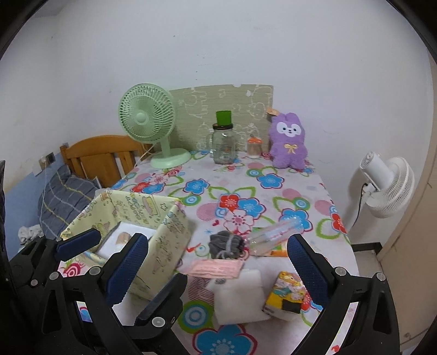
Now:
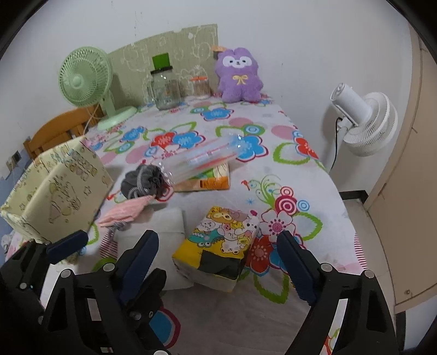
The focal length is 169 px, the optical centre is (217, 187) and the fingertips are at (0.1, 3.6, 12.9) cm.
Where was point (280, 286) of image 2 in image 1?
[315, 318]
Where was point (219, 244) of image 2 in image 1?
[289, 295]
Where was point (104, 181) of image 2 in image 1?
[187, 236]
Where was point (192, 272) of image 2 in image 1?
[276, 311]
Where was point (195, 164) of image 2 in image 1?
[273, 242]
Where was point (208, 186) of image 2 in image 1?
[275, 254]
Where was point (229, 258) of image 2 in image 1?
[295, 303]
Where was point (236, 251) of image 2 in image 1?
[298, 299]
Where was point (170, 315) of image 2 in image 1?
[250, 337]
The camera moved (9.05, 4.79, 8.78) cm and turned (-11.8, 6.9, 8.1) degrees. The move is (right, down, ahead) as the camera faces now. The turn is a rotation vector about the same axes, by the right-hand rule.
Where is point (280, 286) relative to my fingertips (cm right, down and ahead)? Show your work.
Same point in image 1: (315, 318)
Lens distortion: too large to triangulate
Depth ≈ 12.2 cm
Right of the camera ≈ 5.5 cm
Down from the camera ≈ 8.7 cm
From the fingertips = (right, down, depth) - fingertips = (5.5, 8.7, 12.2) - (0.1, 3.6, 12.9) = (5.4, 5.1, -0.7) cm
Would closing now pinch that exact spot? no
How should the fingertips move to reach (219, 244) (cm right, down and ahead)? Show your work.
Same point in image 1: (289, 295)
Lens distortion: too large to triangulate
Depth ≈ 12.6 cm
Right of the camera ≈ 0.2 cm
Down from the camera ≈ 4.4 cm
From the fingertips = (right, down, depth) - fingertips = (0.2, 4.4, 12.6) - (0.1, 3.6, 12.9) = (0.1, 0.8, -0.3) cm
Would closing now pinch that exact spot? yes
